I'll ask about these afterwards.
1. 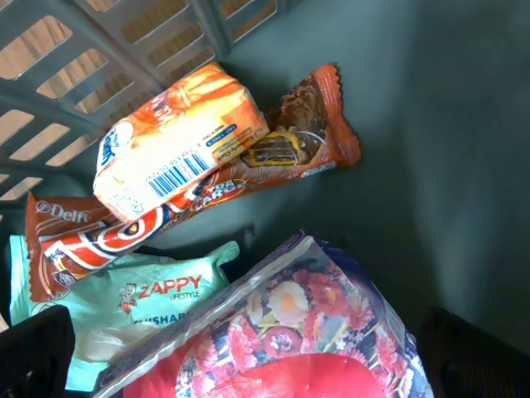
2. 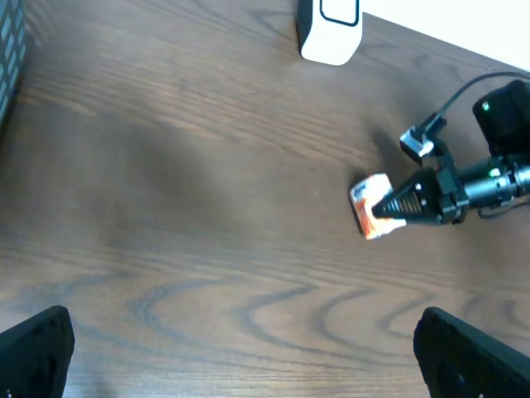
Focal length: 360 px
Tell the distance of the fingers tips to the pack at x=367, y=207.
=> 41.6 centimetres
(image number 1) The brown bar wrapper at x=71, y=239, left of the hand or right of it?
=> Left
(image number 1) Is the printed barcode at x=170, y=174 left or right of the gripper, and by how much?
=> 3.0 centimetres left
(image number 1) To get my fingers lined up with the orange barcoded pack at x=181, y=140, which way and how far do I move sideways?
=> 2.5 centimetres left
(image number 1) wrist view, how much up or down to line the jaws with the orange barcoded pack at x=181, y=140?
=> 2.9 centimetres up
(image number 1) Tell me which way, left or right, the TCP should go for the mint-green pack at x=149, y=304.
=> Left
